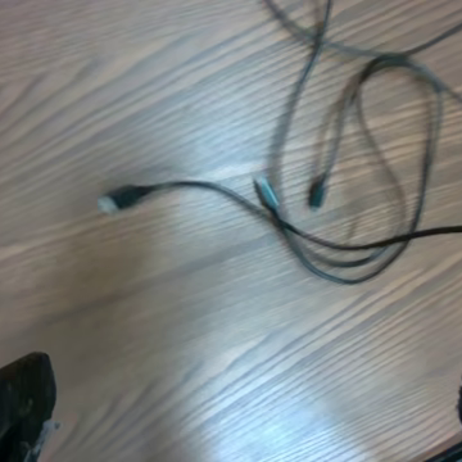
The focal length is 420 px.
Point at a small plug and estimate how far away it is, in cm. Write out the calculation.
Position in the image: (123, 198)
Endpoints: (99, 207), (152, 186)
Span in pixels = √((152 − 99)² + (207 − 186)²) = 57 px
True span ≈ 5.0 cm
Depth = focal length × true span ÷ span in pixels = 420 × 5.0 ÷ 57 = 36.8 cm
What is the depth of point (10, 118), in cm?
34.3
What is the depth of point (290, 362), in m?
0.411
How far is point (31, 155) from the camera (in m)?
0.348
